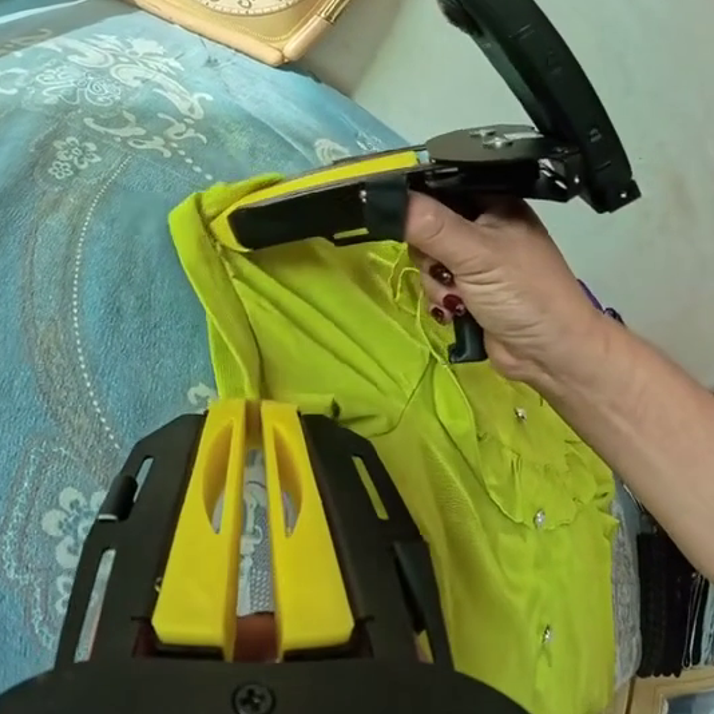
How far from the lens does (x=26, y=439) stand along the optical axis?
0.459 ft

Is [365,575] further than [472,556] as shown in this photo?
No

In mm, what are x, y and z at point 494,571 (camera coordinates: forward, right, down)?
(345, 155, 211)

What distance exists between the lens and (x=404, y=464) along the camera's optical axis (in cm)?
31.5

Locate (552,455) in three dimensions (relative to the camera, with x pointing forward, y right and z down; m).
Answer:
(0.592, 0.338, 0.149)

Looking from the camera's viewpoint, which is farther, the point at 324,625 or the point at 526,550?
the point at 526,550

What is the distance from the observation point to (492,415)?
486mm

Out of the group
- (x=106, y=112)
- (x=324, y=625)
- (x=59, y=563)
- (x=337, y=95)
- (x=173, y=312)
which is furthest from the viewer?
(x=337, y=95)

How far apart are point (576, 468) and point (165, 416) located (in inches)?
27.92

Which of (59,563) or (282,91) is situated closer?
(59,563)

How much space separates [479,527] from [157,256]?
0.385 meters

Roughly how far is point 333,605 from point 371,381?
0.273 metres

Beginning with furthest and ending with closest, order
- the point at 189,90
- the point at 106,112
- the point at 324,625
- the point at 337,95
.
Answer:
the point at 337,95 → the point at 189,90 → the point at 106,112 → the point at 324,625

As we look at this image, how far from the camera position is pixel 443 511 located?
328 mm

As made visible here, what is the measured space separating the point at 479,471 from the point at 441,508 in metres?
0.078

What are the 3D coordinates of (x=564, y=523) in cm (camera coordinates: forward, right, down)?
(52.6, 34.5, 24.1)

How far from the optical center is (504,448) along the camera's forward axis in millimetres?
473

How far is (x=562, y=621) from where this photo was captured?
420mm

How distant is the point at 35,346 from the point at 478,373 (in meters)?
0.478

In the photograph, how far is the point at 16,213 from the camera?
190 mm

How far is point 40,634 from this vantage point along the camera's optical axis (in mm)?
99

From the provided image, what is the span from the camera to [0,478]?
0.121 meters

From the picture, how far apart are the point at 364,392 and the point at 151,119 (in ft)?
1.222
